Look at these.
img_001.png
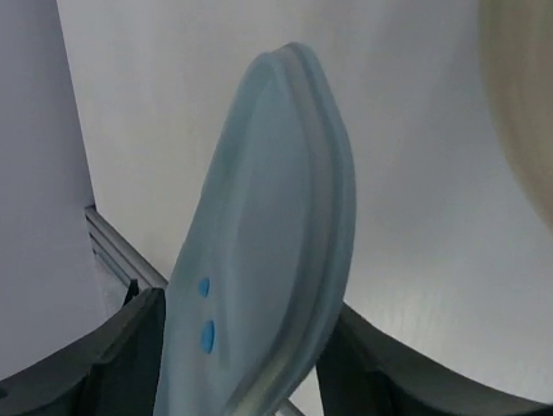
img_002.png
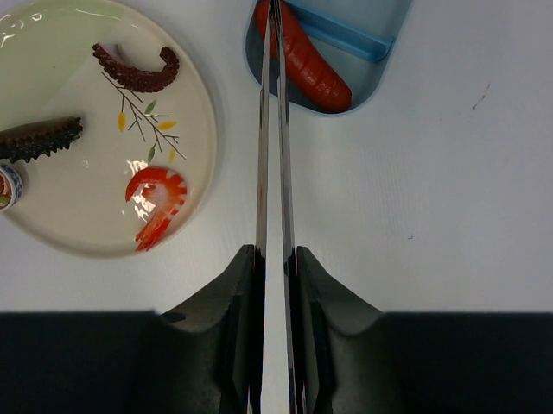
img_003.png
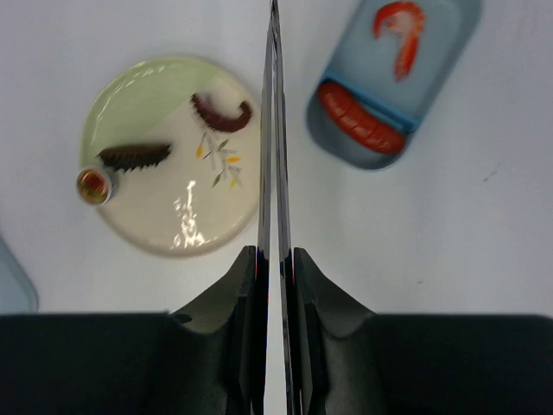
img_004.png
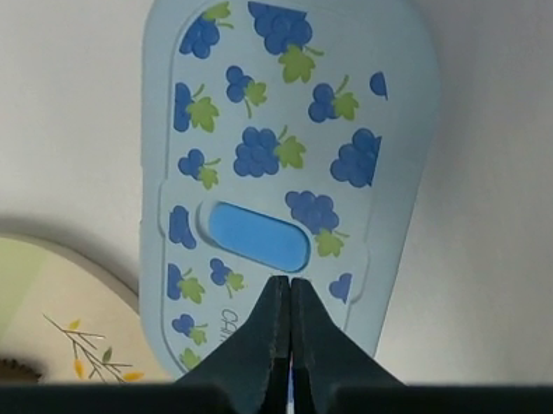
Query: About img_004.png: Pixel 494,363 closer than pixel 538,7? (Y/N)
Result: N.
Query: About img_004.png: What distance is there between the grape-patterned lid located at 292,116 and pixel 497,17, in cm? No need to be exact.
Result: Best guess: 8 centimeters.
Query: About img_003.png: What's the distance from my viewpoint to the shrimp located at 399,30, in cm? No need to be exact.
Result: Maybe 31 centimeters.
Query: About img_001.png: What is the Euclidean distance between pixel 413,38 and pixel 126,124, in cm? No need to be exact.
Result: I get 34 centimeters.
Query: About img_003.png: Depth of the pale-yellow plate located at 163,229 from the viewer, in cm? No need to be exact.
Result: 37 centimeters.
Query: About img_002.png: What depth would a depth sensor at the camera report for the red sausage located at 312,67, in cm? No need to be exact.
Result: 24 centimeters or so.
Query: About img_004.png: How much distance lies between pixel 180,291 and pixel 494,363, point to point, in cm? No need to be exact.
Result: My estimate is 14 centimeters.
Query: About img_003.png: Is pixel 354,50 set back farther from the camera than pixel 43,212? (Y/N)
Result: N.
